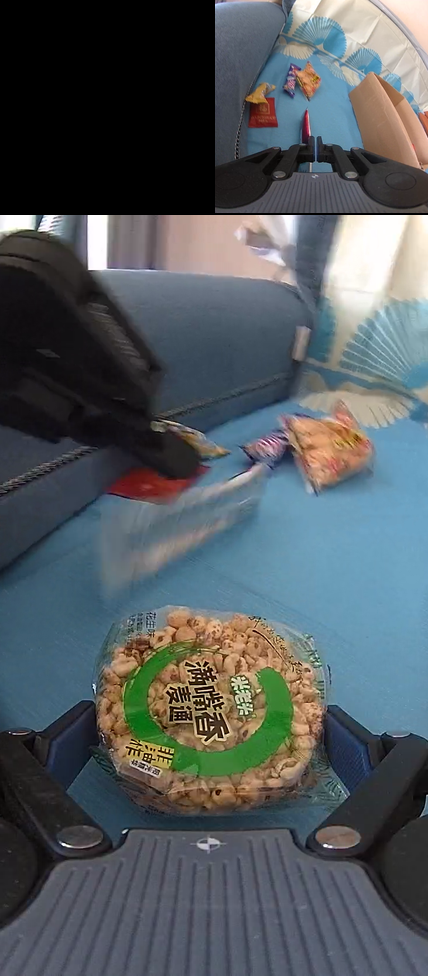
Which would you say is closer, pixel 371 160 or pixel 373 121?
pixel 371 160

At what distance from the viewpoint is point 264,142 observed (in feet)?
0.604

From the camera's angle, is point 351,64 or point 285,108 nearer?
point 285,108

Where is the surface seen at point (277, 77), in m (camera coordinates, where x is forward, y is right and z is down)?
(0.307, -0.119, -0.079)

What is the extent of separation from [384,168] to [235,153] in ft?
0.503

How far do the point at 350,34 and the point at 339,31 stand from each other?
0.210ft

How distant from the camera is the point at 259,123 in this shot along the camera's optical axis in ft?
0.650

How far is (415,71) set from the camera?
0.741 m

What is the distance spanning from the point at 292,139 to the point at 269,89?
0.120 meters

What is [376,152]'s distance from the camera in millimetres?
274

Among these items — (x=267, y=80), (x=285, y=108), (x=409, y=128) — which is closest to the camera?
(x=285, y=108)

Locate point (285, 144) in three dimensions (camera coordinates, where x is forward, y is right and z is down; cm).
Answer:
(20.4, -6.4, 6.9)

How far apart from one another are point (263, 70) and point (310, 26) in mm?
298

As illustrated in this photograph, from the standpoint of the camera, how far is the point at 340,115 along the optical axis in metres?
0.348

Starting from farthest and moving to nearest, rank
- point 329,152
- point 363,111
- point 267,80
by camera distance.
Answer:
point 363,111 > point 267,80 > point 329,152

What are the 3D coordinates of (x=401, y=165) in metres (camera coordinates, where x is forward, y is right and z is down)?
(0.059, 0.052, 0.037)

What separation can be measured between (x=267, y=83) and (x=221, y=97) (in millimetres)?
170

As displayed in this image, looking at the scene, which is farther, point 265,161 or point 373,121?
point 373,121

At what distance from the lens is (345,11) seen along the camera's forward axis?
434mm

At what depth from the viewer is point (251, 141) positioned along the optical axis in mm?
172

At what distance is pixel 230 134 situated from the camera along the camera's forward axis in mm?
106

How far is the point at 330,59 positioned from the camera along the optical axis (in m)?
0.560

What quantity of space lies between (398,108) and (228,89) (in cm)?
63.0
